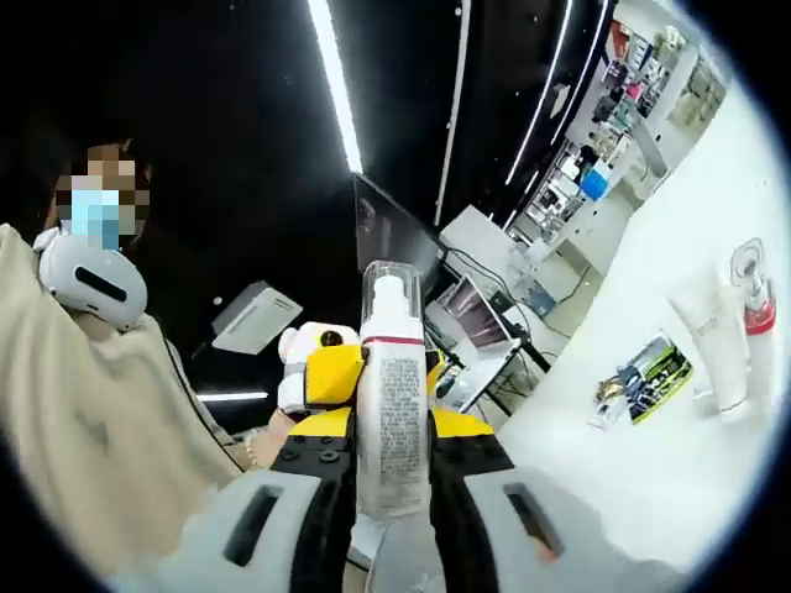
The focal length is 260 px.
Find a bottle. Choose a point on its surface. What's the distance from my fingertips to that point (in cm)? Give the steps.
Where the fingertips would meet: at (414, 402), depth ~ 12.8 cm
Bottle: at (391, 388), depth ~ 10.3 cm
Forward = object depth - fingertip depth = 10.3 - 12.8 = -2.5 cm
Right of the fingertips ~ -1.2 cm
Down from the fingertips ~ -1.7 cm
Straight-line distance = sqrt(forward**2 + right**2 + down**2) = sqrt((-2.5)**2 + (-1.2)**2 + (-1.7)**2) = 3.3 cm
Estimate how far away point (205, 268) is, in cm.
193.5
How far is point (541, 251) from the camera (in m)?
3.266
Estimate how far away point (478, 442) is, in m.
0.077
